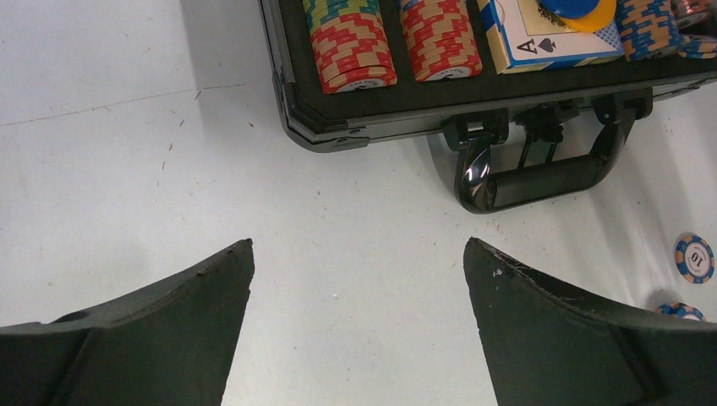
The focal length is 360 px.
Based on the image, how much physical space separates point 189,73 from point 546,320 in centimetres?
22.1

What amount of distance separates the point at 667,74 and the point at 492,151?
0.414 ft

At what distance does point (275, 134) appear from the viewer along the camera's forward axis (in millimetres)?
223

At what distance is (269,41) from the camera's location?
0.718ft

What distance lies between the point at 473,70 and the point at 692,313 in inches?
10.29

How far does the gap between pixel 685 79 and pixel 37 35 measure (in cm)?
40.4

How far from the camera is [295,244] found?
0.22 metres

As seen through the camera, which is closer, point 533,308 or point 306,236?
point 533,308

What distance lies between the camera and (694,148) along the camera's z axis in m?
0.32

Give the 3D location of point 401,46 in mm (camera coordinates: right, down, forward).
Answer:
(21, -84, 194)

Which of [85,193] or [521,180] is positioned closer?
[85,193]

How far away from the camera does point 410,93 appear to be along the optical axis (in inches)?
7.54

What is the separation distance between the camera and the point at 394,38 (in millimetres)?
194

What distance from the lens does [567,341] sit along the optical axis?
7.4 centimetres

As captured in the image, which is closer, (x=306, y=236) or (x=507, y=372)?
(x=507, y=372)

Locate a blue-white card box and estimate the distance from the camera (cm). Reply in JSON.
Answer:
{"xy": [550, 38], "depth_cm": 21.0}

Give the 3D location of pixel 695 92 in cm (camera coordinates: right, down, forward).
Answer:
(30.8, -10.2, 33.3)

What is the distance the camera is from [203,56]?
218mm
